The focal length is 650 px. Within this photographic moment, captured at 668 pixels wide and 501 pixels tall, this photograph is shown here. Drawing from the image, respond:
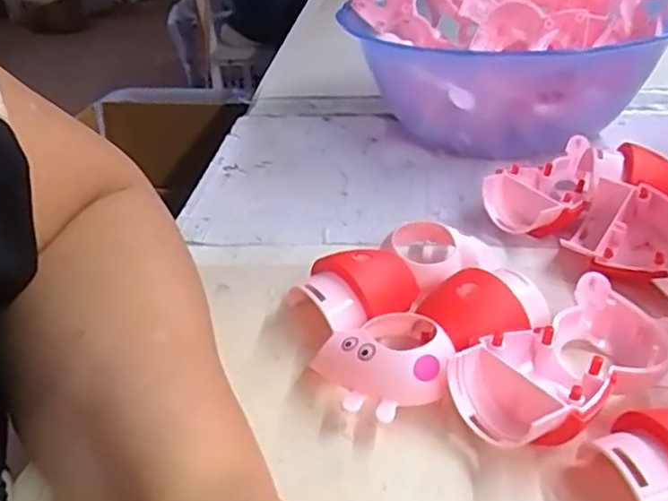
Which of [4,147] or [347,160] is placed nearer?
[4,147]

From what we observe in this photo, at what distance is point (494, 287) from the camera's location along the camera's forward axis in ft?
0.941

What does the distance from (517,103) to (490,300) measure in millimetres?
205

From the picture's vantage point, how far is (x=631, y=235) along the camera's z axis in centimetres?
34.8

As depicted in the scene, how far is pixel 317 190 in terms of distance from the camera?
44.5 centimetres

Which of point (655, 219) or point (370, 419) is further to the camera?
point (655, 219)

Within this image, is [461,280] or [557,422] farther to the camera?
[461,280]

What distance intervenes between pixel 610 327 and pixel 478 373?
75 mm

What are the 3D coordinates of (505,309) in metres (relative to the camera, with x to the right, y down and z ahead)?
(0.073, 0.025, 0.278)

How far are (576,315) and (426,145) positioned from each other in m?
0.228

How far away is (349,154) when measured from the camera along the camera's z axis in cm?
49.0

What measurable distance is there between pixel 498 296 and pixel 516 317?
0.042 feet

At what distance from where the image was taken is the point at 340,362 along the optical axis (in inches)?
10.62

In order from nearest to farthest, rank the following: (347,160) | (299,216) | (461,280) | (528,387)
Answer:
(528,387) → (461,280) → (299,216) → (347,160)

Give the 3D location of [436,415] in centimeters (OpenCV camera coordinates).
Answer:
(4.1, 6.7, 26.4)

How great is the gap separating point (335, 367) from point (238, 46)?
1.852 metres

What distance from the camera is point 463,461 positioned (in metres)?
0.246

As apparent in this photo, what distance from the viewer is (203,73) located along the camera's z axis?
2350 millimetres

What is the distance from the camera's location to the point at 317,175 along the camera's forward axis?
0.465 m

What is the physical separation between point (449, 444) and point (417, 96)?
279 mm

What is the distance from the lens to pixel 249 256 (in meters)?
0.372

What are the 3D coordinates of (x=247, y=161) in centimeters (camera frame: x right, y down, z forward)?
(-6.5, -6.7, 48.5)

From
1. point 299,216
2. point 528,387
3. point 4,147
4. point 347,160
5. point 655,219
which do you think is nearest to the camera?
point 4,147
